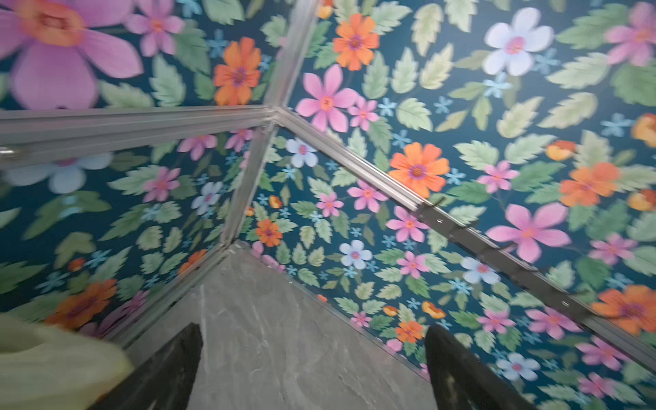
Along the viewing direction, how far away is the spot at pixel 142,26? Tell me briefly.
Depth: 9.3 in.
what depth is the spot at pixel 134,175 at
Tell me briefly.
Close to 13.4 in.
The spot at pixel 168,127 vs the spot at pixel 295,358: is the first one nearer the camera?
yes
